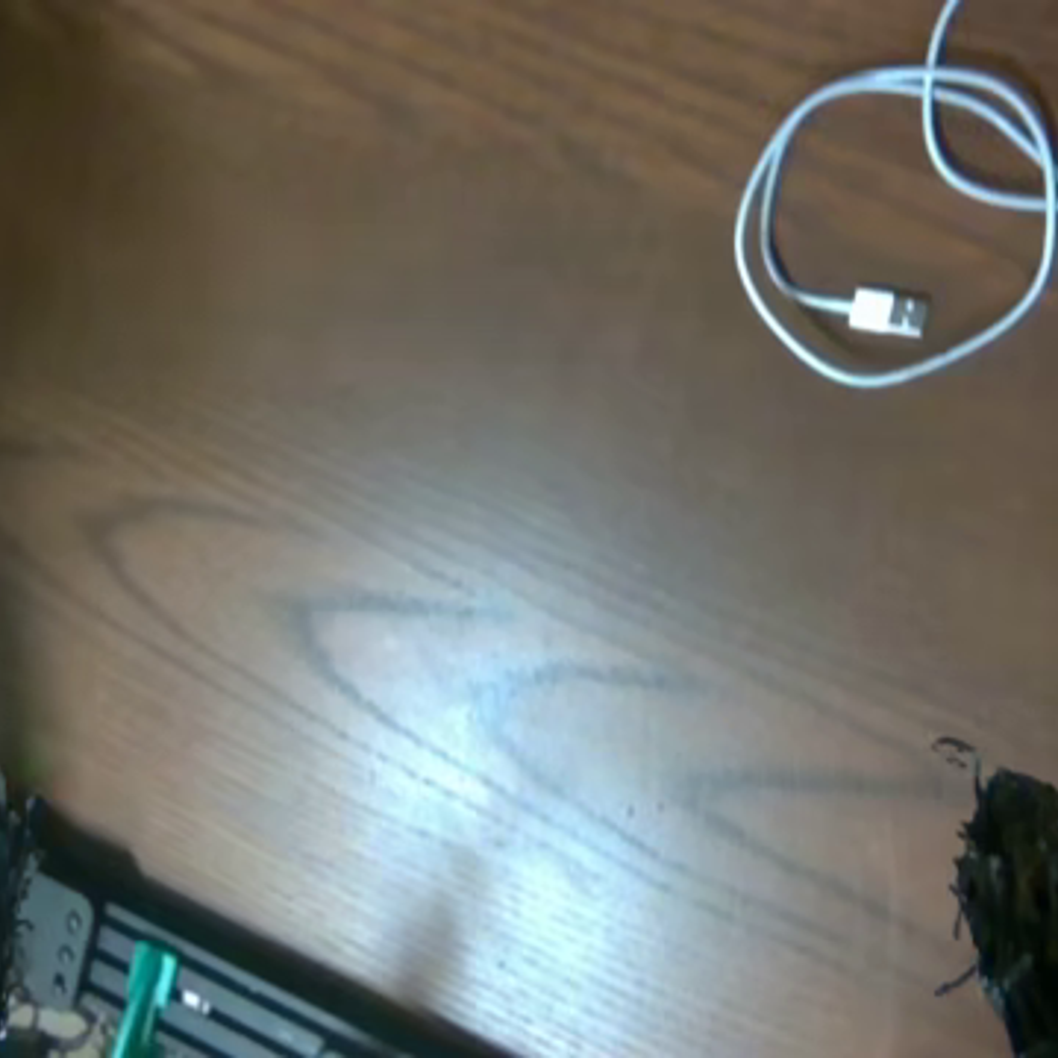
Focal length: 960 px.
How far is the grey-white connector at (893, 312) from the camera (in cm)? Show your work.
Physical span ≈ 2.7 cm
Edges: (850, 308), (926, 316)
Apparent span = √((926 − 850)² + (316 − 308)²) = 76 px
Distance = focal length × physical span ÷ apparent span = 960 × 2.7 ÷ 76 = 34.1 cm
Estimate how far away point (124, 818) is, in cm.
48.1
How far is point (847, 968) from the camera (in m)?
0.390
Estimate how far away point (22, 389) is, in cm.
46.6
